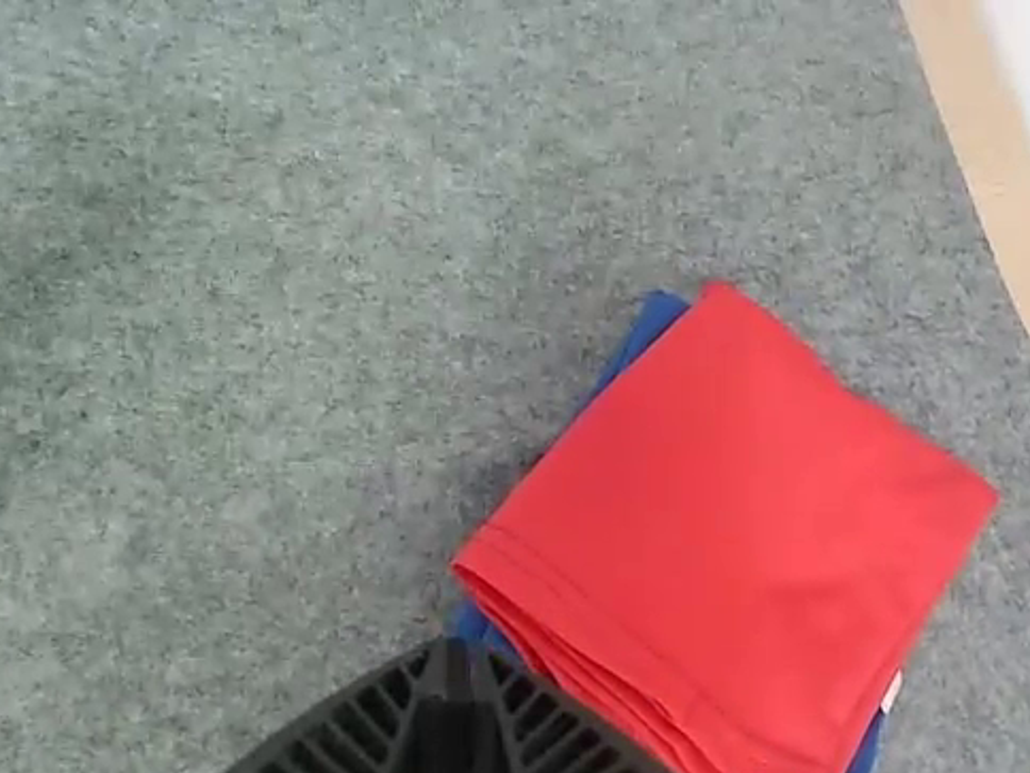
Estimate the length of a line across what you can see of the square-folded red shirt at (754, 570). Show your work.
True span ≈ 14.3 cm
Edge pixels: (574, 422), (888, 681)
Apparent span = √((888 - 574)² + (681 - 422)²) = 407 px
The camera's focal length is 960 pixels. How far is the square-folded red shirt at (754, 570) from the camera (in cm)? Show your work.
Depth = focal length · true span / apparent span = 960 · 14.3 / 407 = 33.7 cm
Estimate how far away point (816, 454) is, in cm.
35.6
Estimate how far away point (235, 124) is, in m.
0.372
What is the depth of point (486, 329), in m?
0.378
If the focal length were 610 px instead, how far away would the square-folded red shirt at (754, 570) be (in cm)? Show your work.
Depth = focal length · true span / apparent span = 610 · 14.3 / 407 = 21.4 cm
